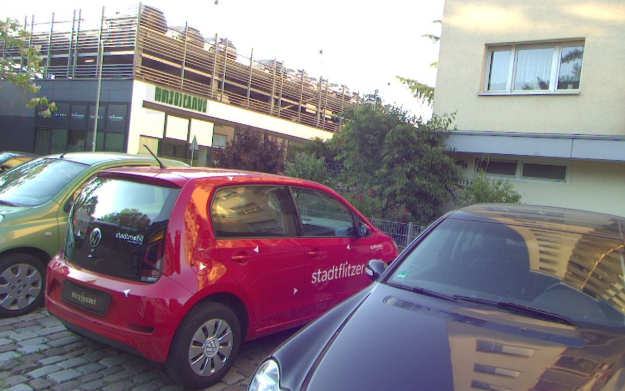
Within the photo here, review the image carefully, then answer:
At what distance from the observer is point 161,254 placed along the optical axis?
3549 millimetres

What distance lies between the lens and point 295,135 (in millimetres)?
38752

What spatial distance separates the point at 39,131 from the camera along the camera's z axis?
37.9 meters

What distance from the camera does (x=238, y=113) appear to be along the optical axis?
34332 millimetres

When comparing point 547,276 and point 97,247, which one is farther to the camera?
point 547,276

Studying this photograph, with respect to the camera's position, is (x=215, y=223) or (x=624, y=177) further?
(x=624, y=177)

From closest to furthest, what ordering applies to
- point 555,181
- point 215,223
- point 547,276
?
point 215,223 → point 547,276 → point 555,181

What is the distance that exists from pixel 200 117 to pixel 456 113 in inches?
875

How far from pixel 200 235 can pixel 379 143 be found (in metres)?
9.66

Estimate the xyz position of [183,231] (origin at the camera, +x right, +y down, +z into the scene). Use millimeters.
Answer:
(-855, 235, 3505)

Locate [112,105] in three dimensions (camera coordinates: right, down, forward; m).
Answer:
(-11.04, -4.77, 29.76)

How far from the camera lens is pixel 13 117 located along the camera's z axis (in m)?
35.7

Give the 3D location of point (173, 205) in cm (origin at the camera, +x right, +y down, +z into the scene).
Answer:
(-92, 7, 350)

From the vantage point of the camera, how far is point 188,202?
141 inches

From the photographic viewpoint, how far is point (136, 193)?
3705 mm

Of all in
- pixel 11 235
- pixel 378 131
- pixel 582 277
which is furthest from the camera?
pixel 378 131

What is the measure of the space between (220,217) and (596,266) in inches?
104

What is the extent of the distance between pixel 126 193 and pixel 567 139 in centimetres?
986

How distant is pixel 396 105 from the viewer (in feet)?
41.4

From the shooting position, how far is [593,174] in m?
11.0

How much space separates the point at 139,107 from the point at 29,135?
1026cm

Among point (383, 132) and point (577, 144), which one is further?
point (383, 132)

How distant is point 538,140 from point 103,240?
10.1 metres
